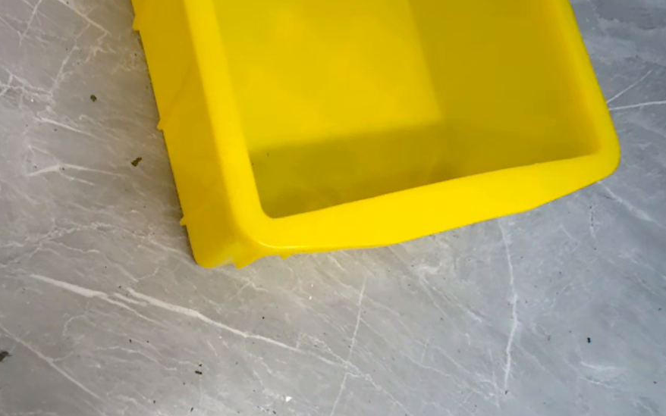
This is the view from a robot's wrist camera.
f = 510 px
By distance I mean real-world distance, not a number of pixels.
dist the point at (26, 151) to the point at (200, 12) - 9.4 cm
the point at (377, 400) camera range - 25.1 cm
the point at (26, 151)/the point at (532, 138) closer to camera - the point at (26, 151)
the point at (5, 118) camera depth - 19.8 cm
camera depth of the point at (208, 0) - 18.1 cm
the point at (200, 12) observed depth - 17.8 cm
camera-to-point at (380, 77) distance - 30.6 cm
